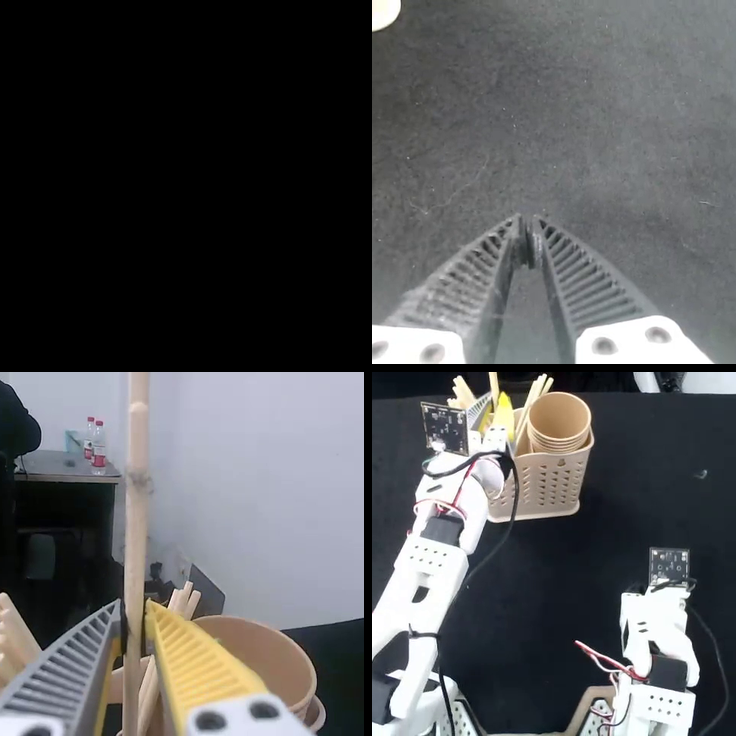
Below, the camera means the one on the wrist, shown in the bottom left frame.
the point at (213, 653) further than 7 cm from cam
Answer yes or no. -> yes
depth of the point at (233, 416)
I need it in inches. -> ~44.9 in
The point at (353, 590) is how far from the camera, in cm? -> ~78.8 cm
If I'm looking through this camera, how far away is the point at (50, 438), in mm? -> ~1665 mm
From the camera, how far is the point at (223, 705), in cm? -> ~7.5 cm
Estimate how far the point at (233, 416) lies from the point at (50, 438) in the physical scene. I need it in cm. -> ~97.5 cm
